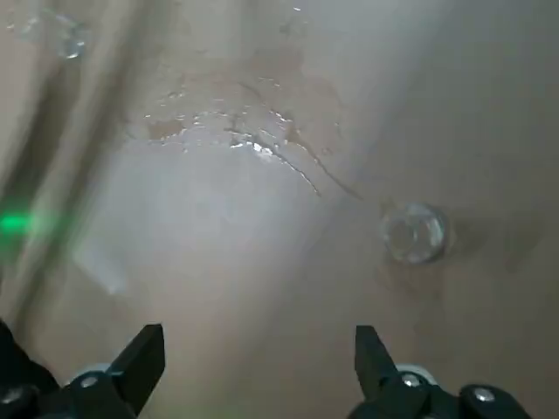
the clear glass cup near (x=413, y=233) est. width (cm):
8.7
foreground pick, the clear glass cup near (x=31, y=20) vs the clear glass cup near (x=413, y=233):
clear glass cup near (x=413, y=233)
